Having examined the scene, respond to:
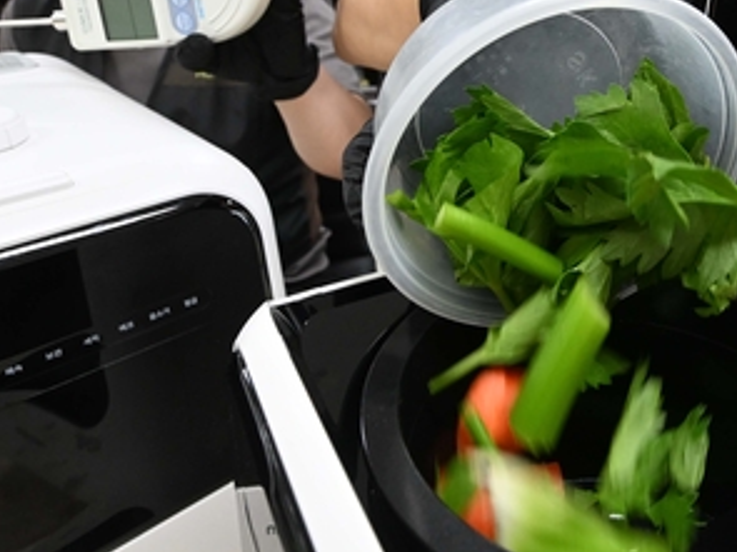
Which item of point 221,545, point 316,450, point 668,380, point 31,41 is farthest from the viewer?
point 31,41

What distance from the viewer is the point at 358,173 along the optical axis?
454mm

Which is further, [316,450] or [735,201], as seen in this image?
[316,450]

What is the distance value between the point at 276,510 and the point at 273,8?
55 centimetres

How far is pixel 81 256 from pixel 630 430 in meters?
0.32

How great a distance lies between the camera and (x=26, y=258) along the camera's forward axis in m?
0.43

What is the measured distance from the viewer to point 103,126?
0.54m

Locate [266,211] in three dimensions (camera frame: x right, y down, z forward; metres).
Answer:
(-0.06, -0.05, 0.50)

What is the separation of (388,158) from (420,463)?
0.14 metres

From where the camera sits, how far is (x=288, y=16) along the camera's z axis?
730 mm

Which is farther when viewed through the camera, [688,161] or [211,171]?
[211,171]

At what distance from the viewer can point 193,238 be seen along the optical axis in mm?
479

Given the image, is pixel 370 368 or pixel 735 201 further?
pixel 370 368

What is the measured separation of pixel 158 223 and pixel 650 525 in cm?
33

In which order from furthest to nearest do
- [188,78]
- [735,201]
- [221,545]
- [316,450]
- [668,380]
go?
[188,78] > [221,545] > [668,380] > [316,450] > [735,201]

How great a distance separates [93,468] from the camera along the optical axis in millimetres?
513

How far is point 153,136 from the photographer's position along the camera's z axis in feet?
1.69

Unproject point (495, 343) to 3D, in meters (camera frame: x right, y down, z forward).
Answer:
(0.06, 0.03, 0.31)

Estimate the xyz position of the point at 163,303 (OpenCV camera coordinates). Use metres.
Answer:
(-0.12, 0.01, 0.49)

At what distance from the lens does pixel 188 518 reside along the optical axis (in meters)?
0.54

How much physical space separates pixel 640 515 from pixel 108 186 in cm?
35

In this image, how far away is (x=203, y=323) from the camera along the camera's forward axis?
1.68 feet

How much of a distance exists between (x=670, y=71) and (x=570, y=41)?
59 millimetres
